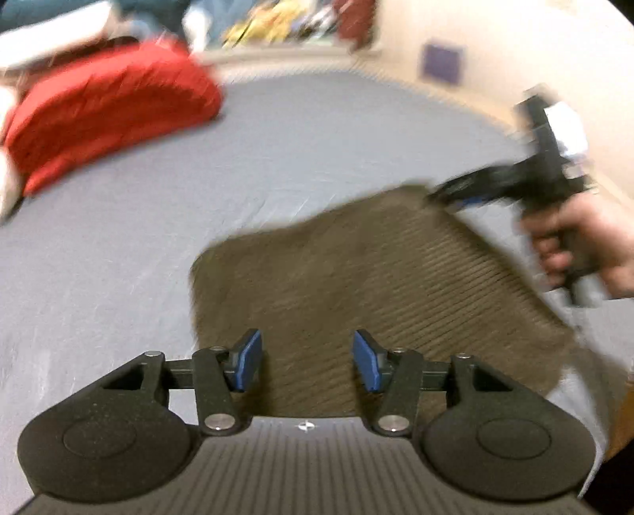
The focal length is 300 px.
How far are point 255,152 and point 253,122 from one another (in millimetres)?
170

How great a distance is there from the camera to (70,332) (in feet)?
0.757

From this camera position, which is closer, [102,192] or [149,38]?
[102,192]

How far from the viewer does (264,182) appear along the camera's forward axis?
1.358ft

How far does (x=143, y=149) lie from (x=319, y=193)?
42.8 centimetres

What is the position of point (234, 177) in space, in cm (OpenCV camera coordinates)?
(-11.2, -13.5, 42.5)

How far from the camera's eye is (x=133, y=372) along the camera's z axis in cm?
8.1

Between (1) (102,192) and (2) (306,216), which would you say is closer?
(2) (306,216)

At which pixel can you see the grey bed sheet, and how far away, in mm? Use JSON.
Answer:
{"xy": [158, 237], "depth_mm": 332}

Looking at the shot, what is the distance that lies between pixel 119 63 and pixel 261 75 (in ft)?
2.397

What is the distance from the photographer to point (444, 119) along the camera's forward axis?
669 millimetres

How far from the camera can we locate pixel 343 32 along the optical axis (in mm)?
1138

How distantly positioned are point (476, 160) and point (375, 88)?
1.812 feet

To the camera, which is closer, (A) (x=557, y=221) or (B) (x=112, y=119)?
(A) (x=557, y=221)

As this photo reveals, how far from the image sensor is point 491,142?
586mm

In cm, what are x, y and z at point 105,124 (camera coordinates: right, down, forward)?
(-47.5, -33.1, 51.2)

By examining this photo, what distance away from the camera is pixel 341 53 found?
1192 millimetres

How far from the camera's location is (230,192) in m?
0.396
